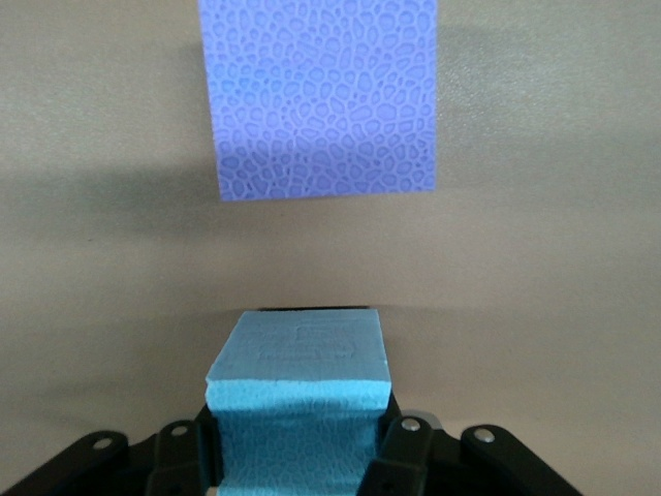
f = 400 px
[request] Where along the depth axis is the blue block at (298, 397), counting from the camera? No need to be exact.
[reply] 13cm
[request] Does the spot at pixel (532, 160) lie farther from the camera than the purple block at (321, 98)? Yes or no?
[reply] yes
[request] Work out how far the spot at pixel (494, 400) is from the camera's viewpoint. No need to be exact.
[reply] 19cm
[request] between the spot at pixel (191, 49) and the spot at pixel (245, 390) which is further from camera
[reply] the spot at pixel (191, 49)
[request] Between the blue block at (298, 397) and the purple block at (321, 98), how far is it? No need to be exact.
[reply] 9cm
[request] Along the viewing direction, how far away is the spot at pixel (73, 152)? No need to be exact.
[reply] 16cm
